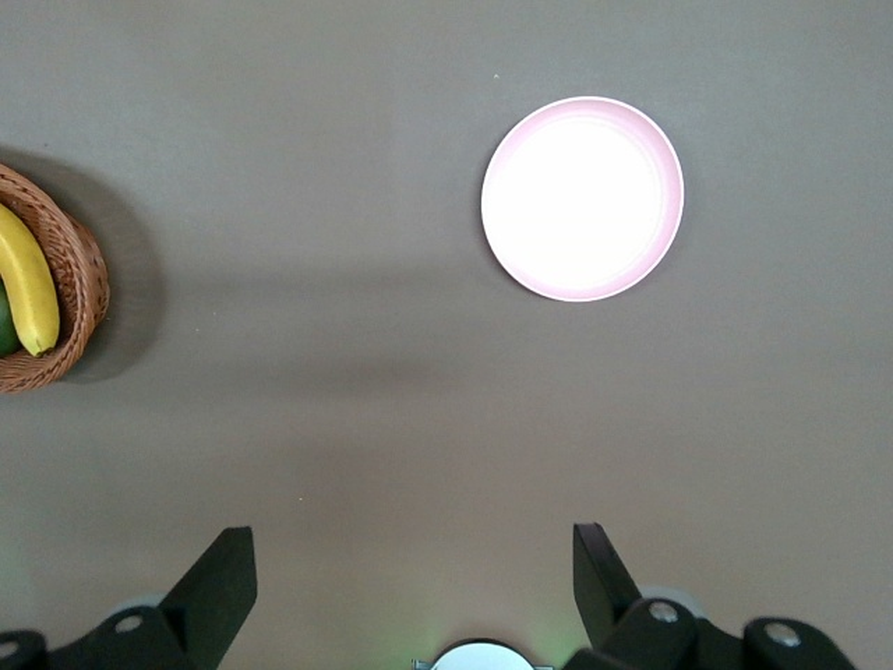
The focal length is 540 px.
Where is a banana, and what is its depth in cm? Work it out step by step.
Position in the image: (25, 275)
Endpoints: (7, 208), (46, 351)
Span in the image = sqrt((46 - 7)^2 + (351 - 208)^2) = 148 px
Actual span ≈ 15.3 cm
Depth = focal length * actual span / span in the image = 540 * 15.3 / 148 = 55.8 cm
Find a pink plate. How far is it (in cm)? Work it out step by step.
Position in the image: (581, 201)
Endpoints: (582, 98), (582, 300)
Span in the image = 300 - 98 = 202 px
Actual span ≈ 19.7 cm
Depth = focal length * actual span / span in the image = 540 * 19.7 / 202 = 52.7 cm
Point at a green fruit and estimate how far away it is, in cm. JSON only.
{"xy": [10, 342], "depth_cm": 57.4}
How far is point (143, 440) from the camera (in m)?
0.657
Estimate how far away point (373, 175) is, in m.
0.560
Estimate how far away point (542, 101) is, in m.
0.532
